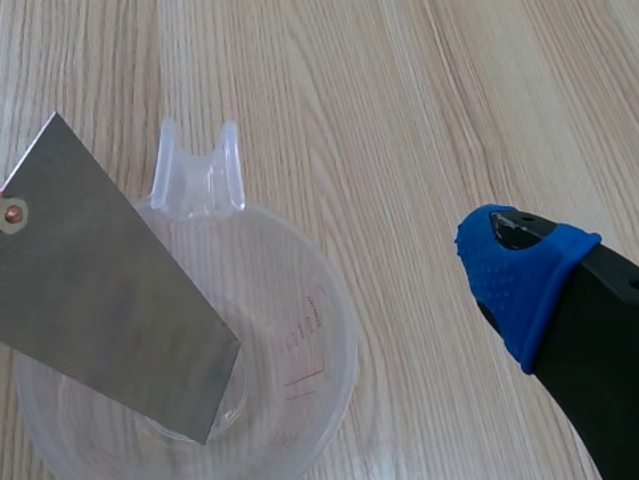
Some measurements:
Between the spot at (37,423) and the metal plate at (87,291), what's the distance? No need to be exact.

They're about 57 mm apart.

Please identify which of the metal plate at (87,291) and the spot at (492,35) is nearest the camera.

The metal plate at (87,291) is closer to the camera.

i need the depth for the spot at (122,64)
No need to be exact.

About 275 mm.

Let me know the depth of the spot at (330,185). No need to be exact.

Looks like 273 mm.

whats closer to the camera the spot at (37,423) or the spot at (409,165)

The spot at (37,423) sits closer.

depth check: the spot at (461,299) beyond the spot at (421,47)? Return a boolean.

false

